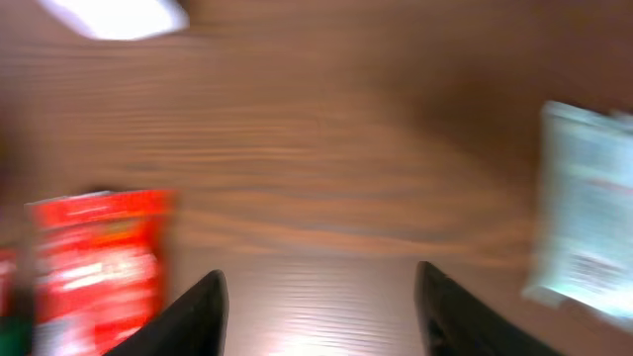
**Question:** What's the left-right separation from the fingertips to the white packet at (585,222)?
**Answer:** 183 mm to the right

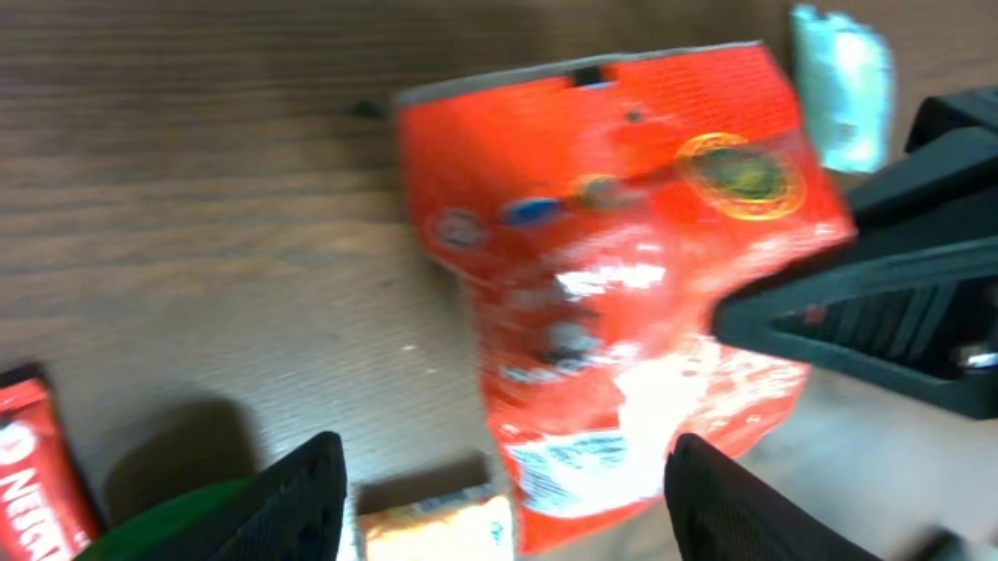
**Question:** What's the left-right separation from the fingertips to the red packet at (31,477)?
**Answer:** 178 mm to the left

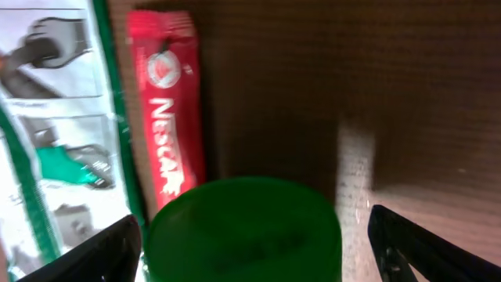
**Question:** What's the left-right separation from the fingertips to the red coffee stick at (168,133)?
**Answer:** 35 mm to the left

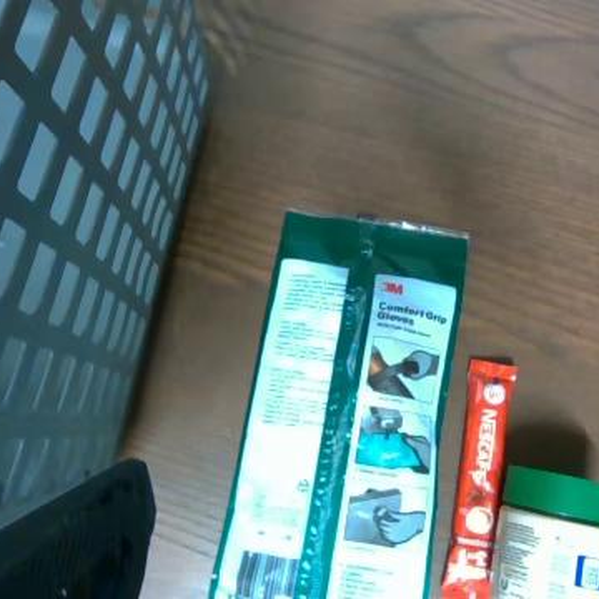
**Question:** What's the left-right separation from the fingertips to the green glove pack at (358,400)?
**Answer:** 12 mm to the left

